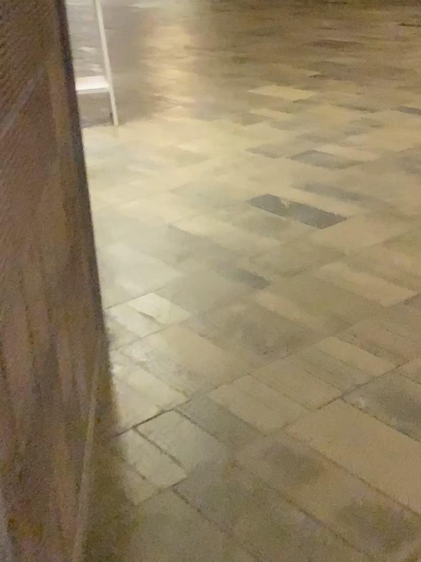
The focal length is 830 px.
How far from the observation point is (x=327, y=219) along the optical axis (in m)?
4.01

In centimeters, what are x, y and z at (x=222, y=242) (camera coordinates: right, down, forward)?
(5, -18, 381)

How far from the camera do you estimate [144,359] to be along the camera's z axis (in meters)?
2.88

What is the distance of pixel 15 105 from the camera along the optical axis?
1803 mm

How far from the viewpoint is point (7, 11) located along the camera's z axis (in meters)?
1.75

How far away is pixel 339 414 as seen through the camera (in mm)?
2516

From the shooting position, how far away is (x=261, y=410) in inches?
101

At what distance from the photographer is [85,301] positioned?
2.35 m

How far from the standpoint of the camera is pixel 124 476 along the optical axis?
7.53 ft

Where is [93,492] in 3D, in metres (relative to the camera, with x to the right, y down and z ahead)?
(-0.32, 0.57, 2.23)

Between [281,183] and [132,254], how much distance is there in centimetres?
114

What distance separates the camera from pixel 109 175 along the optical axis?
4.82 m

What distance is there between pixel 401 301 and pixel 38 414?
183cm

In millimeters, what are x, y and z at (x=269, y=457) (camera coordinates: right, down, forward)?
(165, 497, 2335)
